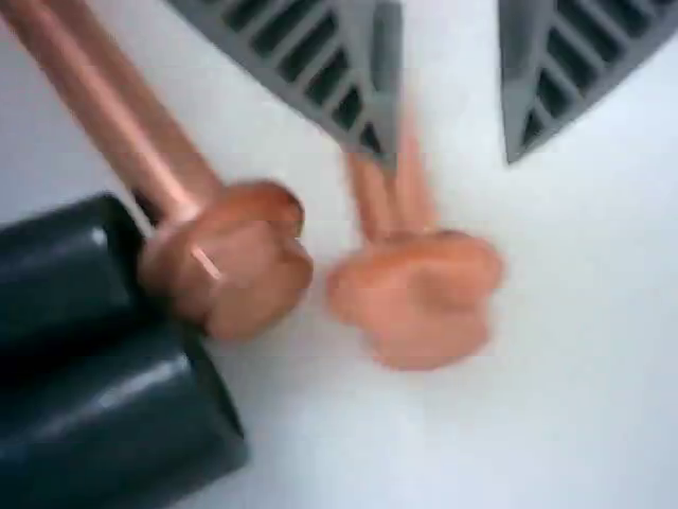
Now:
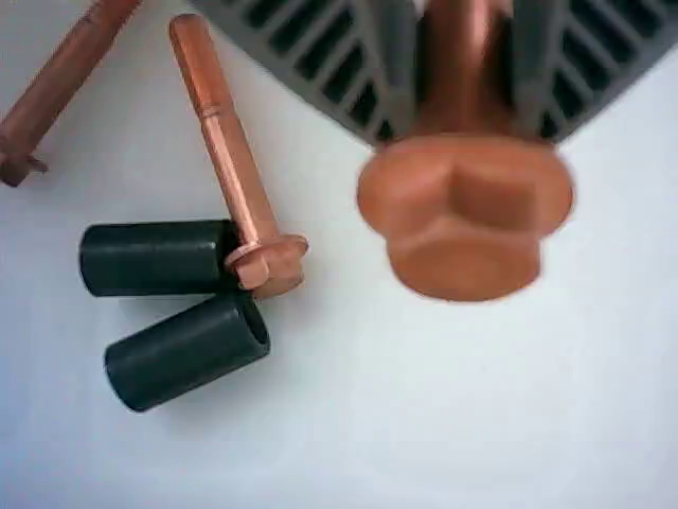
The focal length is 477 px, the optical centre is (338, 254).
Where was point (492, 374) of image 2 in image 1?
[594, 341]
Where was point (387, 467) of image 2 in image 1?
[441, 490]
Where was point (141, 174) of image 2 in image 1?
out of view
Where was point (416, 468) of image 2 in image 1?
[486, 485]
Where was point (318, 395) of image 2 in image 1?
[316, 415]
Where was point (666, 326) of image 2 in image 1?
out of view
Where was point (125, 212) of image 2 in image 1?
out of view
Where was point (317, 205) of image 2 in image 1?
[232, 121]
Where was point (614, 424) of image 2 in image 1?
out of view
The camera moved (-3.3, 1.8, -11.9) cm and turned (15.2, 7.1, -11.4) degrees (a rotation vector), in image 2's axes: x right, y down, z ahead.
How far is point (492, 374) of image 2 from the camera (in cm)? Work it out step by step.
Same point in image 1: (594, 341)
Lens distortion: small
With the camera's turn undone = (594, 341) rotated by (-15.2, -7.1, 11.4) degrees = (508, 519)
Parallax in y = 519 - 374 = 145 px
Pixels from centre = 519 - 254 = 265 px
Depth = (focal length · move down - pixels from centre · move ahead) / parallax = (477 · 1.8 - 265 · (-11.9)) / 145 = (858.6 - (-3153.5)) / 145 = 4012.1 / 145 = 27.7 cm
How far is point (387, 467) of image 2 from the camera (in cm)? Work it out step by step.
Same point in image 1: (441, 490)
Lens distortion: small
With the camera's turn undone = (441, 490) rotated by (-15.2, -7.1, 11.4) degrees = (323, 684)
Parallax in y = 684 - 467 = 217 px
Pixels from centre = 684 - 254 = 430 px
Depth = (focal length · move down - pixels from centre · move ahead) / parallax = (477 · 1.8 - 430 · (-11.9)) / 217 = (858.6 - (-5117)) / 217 = 5975.6 / 217 = 27.5 cm
